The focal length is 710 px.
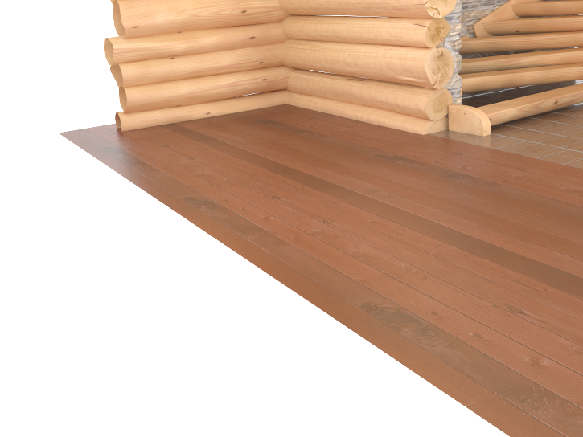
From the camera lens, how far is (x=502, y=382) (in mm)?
2962

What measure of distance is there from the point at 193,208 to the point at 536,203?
2.64 meters

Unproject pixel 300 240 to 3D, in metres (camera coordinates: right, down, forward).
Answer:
(0.06, 0.15, 4.82)

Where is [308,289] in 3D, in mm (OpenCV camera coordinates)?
(97, 405, 4049)

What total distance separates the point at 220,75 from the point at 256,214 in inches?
182

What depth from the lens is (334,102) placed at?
906 centimetres

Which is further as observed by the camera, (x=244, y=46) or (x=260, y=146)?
(x=244, y=46)

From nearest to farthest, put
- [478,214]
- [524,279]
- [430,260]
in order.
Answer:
[524,279] < [430,260] < [478,214]

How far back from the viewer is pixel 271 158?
279 inches

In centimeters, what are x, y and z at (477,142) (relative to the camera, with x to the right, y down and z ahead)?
(184, -75, 699)

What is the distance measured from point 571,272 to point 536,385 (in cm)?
122

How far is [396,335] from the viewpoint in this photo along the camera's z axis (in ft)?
11.3

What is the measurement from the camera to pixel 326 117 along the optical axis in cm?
886

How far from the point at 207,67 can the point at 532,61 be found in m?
4.11

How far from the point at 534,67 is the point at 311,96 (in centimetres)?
288

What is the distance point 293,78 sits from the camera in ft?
32.5

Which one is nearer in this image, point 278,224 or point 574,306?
point 574,306

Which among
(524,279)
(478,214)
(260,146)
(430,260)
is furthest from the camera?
(260,146)

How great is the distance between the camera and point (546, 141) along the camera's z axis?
678 centimetres

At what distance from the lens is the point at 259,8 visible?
9465mm

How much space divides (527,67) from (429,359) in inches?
250

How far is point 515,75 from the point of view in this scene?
8029mm
